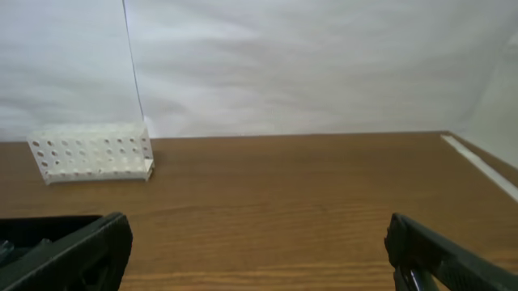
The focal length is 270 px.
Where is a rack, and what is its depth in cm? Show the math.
Location: (91, 152)
Edges: (89, 124), (91, 180)
Span in pixels = √((91 - 89)² + (180 - 124)²) = 56 px
Actual span ≈ 9.9 cm
Distance from the camera = focal length · actual span / span in pixels = 270 · 9.9 / 56 = 47.7 cm
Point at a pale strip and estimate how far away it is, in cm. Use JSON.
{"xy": [481, 165], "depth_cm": 53.0}
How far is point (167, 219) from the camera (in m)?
0.385
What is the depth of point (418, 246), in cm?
7.5
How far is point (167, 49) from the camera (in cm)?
55.1
